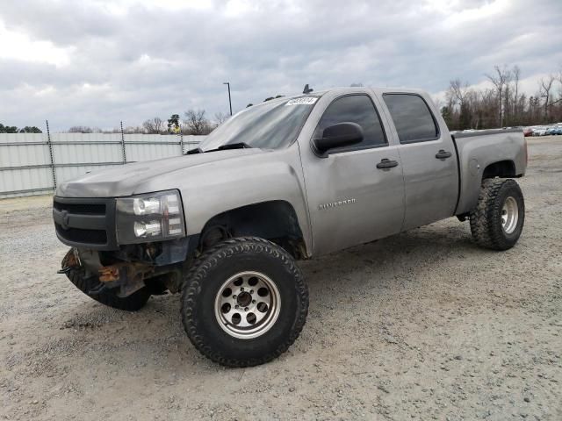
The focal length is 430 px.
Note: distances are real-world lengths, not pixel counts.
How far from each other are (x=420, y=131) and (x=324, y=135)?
1591 millimetres

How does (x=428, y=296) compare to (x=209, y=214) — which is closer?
(x=209, y=214)

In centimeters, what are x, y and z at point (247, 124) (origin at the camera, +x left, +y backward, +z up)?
(32, -405, 81)

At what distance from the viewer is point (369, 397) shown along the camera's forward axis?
2543 mm

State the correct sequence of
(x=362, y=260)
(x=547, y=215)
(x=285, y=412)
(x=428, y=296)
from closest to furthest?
(x=285, y=412), (x=428, y=296), (x=362, y=260), (x=547, y=215)

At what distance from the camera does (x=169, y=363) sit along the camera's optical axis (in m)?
3.11

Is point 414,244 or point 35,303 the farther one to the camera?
point 414,244

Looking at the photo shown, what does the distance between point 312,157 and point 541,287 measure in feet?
8.33

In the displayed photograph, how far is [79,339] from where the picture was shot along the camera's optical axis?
3.59 m

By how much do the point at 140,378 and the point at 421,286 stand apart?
9.03 feet

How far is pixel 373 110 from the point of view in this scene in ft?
13.5

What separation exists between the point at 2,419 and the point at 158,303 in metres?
1.84

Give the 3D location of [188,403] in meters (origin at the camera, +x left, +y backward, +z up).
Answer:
(0.56, -2.60, -1.17)

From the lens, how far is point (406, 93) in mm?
4578

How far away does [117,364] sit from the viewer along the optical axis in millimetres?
3166

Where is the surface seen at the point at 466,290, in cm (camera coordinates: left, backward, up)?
(-176, -408, -76)

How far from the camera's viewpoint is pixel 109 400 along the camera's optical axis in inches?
107

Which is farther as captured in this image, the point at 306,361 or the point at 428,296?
the point at 428,296

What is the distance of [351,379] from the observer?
108 inches

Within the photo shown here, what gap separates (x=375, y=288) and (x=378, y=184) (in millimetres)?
1165

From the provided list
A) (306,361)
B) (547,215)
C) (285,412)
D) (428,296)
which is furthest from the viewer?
(547,215)

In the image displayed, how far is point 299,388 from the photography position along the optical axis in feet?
8.82

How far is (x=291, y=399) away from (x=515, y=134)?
4.78m
